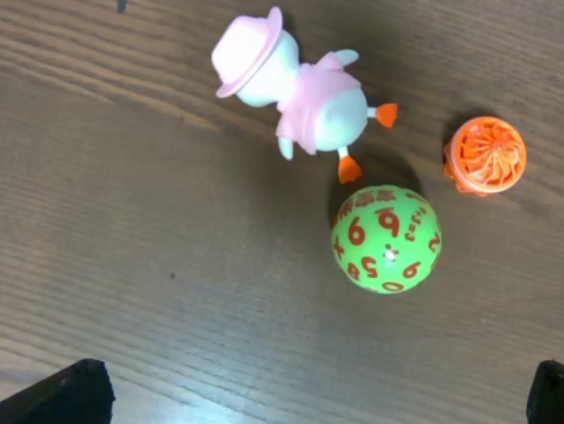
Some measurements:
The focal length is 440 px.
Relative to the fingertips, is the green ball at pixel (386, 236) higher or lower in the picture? Higher
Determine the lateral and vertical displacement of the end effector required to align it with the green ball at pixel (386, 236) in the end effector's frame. 4.1 cm to the right, 3.8 cm down
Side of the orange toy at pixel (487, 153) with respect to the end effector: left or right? Right
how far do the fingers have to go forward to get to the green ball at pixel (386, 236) 14.5 cm
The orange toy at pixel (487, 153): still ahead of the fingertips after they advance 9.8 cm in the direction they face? Yes
